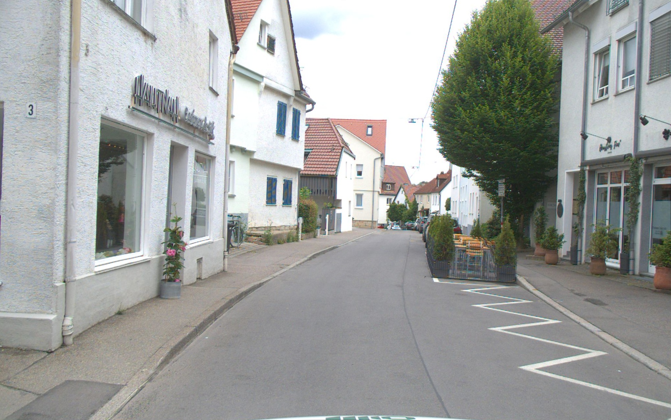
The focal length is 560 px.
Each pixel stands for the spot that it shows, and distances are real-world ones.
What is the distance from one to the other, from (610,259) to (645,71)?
4.76 metres

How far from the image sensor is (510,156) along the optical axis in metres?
20.4

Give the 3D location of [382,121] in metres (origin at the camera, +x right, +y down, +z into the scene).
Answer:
(5.54, -9.96, 66.18)

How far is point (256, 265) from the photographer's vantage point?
15037 mm

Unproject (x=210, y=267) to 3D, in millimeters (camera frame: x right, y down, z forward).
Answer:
(-2528, 1109, 11426)

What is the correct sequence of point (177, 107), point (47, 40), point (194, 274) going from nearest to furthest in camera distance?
1. point (47, 40)
2. point (177, 107)
3. point (194, 274)

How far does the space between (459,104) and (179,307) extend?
16516 millimetres

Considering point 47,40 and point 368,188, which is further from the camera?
point 368,188

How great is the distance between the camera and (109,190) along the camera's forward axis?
10249 millimetres

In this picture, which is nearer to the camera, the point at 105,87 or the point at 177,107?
the point at 105,87

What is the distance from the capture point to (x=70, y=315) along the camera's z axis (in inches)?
224

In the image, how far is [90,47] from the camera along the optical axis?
5.99m

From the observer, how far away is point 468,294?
1122 centimetres

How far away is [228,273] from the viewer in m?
12.7

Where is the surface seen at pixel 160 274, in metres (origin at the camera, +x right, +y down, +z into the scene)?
(-2.58, 0.90, 8.34)

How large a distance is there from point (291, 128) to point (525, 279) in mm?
13823

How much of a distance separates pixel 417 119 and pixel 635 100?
20.7 meters

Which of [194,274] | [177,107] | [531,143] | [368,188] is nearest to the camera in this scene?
[177,107]

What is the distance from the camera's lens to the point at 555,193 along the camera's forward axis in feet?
73.9

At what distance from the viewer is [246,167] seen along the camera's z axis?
2130 centimetres

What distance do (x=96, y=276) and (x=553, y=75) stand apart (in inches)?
783

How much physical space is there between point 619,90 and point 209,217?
12.0 meters

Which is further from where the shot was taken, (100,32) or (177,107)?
(177,107)
